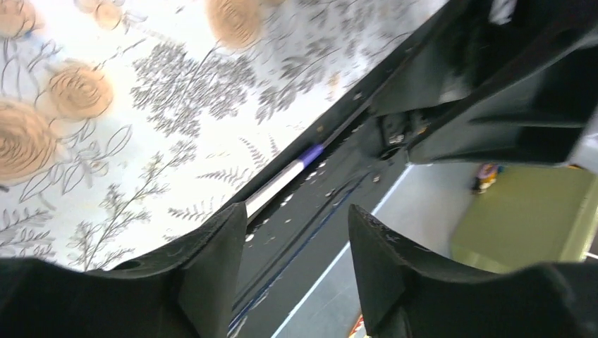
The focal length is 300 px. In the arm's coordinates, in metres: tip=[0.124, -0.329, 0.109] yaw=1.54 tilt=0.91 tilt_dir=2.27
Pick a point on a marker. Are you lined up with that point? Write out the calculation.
Marker: at (271, 189)
Spot straight below the gripper: (202, 167)
Error right in the picture: about 0.065 m
Error up in the picture: about -0.036 m
Picture right, in the arm's axes = (cos(yaw), sin(yaw)) = (cos(1.54), sin(1.54)) = (0.031, 1.000)
Picture up, in the arm's axes = (-sin(yaw), cos(yaw)) = (-1.000, 0.031)
Move = error right * picture right + error up * picture up = 0.065 * (0.031, 1.000) + (-0.036) * (-1.000, 0.031) = (0.038, 0.064) m
Target = tip + move = (0.124, -0.329) + (0.038, 0.064) = (0.162, -0.265) m
Distance to move = sqrt(0.038^2 + 0.064^2) = 0.074 m
Lined up (within 0.02 m)? 0.074 >= 0.02, so no
